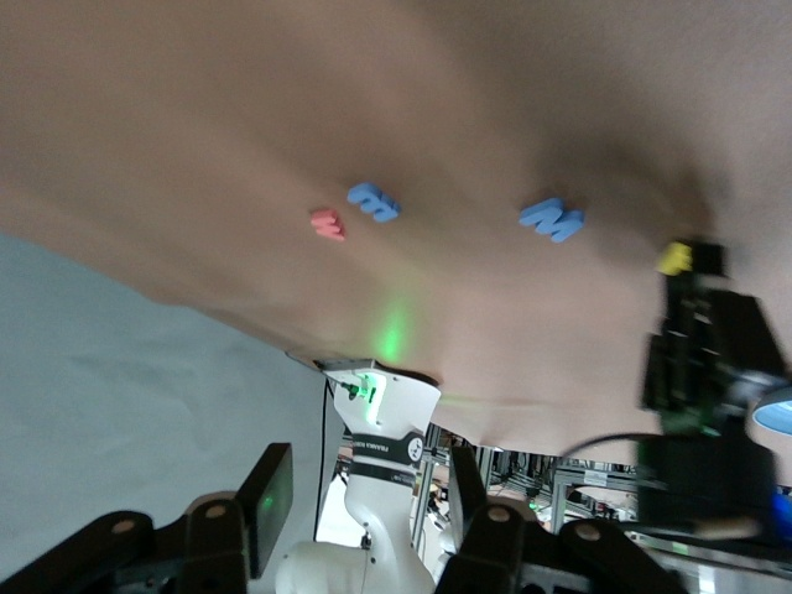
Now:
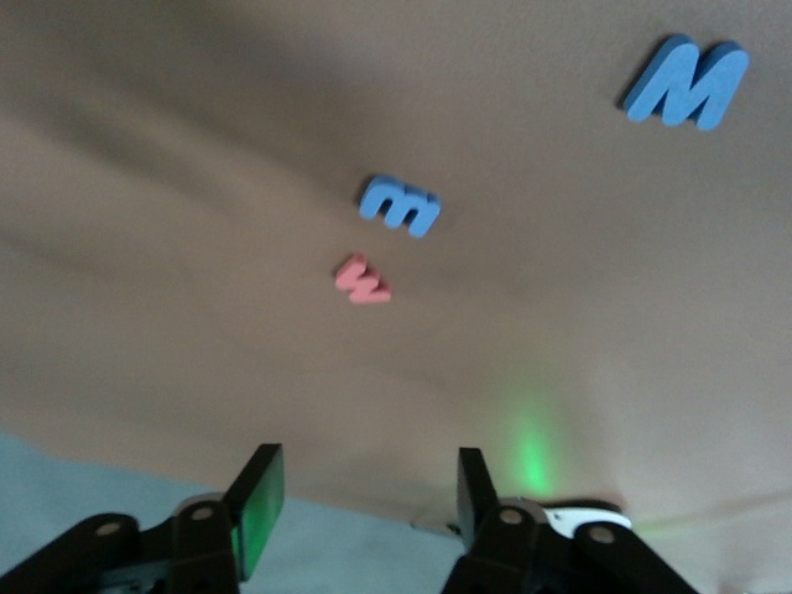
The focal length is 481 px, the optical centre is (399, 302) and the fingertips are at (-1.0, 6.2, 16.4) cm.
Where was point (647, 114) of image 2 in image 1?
[529, 224]
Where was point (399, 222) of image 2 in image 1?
[369, 211]
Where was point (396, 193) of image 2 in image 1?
[374, 198]
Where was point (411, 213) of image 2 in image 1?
[379, 210]
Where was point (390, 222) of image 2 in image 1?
[364, 208]
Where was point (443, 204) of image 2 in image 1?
[400, 214]
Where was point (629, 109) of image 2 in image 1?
[521, 218]
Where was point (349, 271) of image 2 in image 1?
[323, 218]
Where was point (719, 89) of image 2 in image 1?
[566, 229]
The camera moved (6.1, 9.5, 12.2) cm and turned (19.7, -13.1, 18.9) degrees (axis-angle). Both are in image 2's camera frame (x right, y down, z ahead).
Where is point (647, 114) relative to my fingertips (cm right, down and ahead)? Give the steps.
Match in image 1: (529, 224)
Lens distortion: small
Without the rotation = (529, 224) rotated by (-19.7, 13.1, -18.9) degrees = (646, 329)
Disparity in y = 329 - 114 = 215 px
Pixels from centre = 329 - 302 = 27 px
Depth = (focal length × move down - pixels from centre × move ahead) / disparity = (481 × 9.5 - 27 × 12.2) / 215 = (4569.5 - 329.4) / 215 = 4240.1 / 215 = 19.7 cm
Right of the camera ≈ 10.3 cm
Down from the camera ≈ -7.8 cm
Offset = (right, down, depth) - fingertips = (10.3, -7.8, 19.7) - (-1.0, 6.2, 16.4) = (11.3, -14.0, 3.3) cm
If I closed now, would that point be between the fingertips? no
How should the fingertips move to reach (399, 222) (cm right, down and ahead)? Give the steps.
Match in image 1: (369, 211)
Lens distortion: small
Without the rotation = (369, 211) rotated by (-19.7, 13.1, -18.9) degrees = (478, 372)
Disparity in y = 372 - 222 = 150 px
Pixels from centre = 372 - 302 = 70 px
Depth = (focal length × move down - pixels from centre × move ahead) / disparity = (481 × 9.5 - 70 × 12.2) / 150 = (4569.5 - 854) / 150 = 3715.5 / 150 = 24.8 cm
Right of the camera = (x - centre x) × depth / focal length = (399 - 399) × 24.8 / 481 = 0.0 cm
Down from the camera = (y - centre y) × depth / focal length = (222 - 302) × 24.8 / 481 = -4.1 cm
Offset = (right, down, depth) - fingertips = (0.0, -4.1, 24.8) - (-1.0, 6.2, 16.4) = (1.0, -10.3, 8.4) cm
If I closed now, would that point be between the fingertips? no
